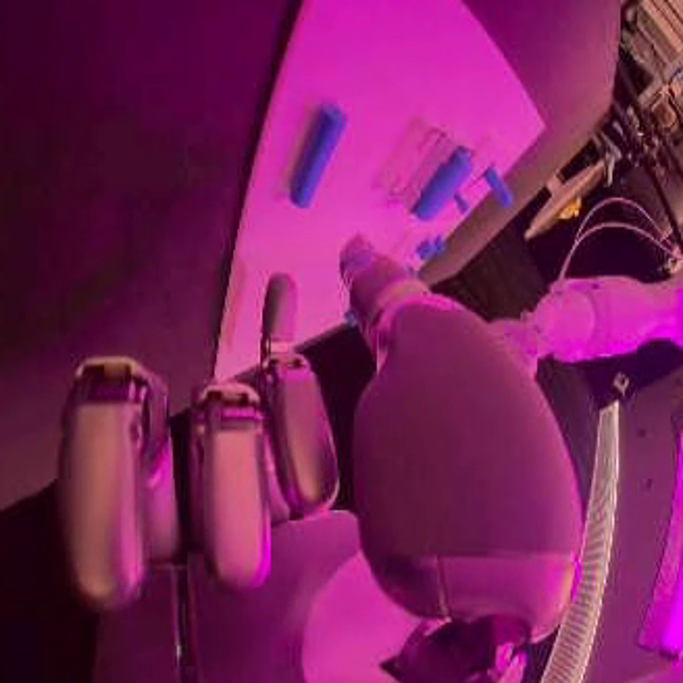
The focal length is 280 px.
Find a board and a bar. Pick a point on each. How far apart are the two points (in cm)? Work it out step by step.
Board: pixel (380, 42), depth ≈ 10.6 cm
Bar: pixel (319, 150), depth ≈ 12.9 cm
Gap across the image ≈ 5.2 cm
Depth gap = 12.9 − 10.6 = 2.3 cm
Distance = √(gap across the image² + depth gap²) = √(5.2² + 2.3²) = 5.7 cm
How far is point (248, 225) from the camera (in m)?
0.165
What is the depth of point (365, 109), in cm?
14.0
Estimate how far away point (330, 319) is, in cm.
42.8
